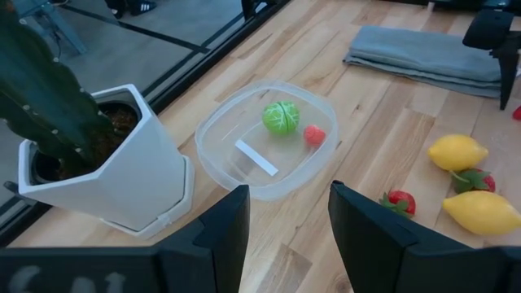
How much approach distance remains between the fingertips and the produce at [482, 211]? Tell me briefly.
To be level with the produce at [482, 211], the gripper must still advance 4.6 inches.

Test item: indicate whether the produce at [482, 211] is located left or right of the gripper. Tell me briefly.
For alignment with the produce at [482, 211], the direction of travel is right.

